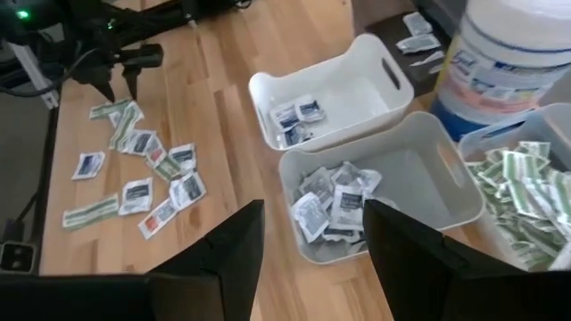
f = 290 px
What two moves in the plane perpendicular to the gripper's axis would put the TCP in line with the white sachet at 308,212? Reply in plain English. To center the white sachet at 308,212 on the tool axis, the gripper moves 0.4 inches to the right and 5.0 inches down.
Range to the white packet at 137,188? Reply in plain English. In camera coordinates, the white packet at 137,188 has a depth of 18.0 inches.
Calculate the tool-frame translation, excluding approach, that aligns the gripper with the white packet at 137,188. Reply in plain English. The alignment correction needed for the white packet at 137,188 in the end effector's frame is 10.1 inches to the left and 5.8 inches down.
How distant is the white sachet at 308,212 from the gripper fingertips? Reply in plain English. The gap from the gripper tips to the white sachet at 308,212 is around 9.7 inches.
